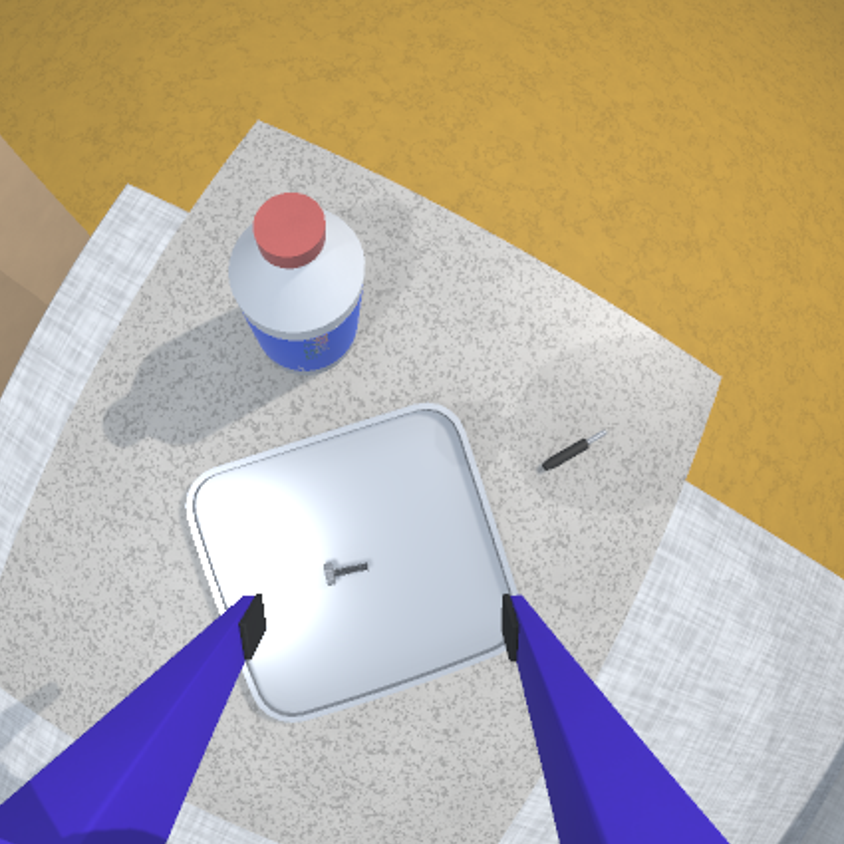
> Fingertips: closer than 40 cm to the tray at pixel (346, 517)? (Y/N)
Y.
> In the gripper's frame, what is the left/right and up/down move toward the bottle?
Left 4.4 cm and up 9.0 cm.
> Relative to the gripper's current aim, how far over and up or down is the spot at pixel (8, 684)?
Left 29.6 cm and down 17.2 cm.
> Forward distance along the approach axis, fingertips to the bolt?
20.1 cm.
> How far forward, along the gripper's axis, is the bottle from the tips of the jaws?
12.2 cm.
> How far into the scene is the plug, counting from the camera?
38.2 cm.
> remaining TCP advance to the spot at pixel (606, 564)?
23.8 cm.
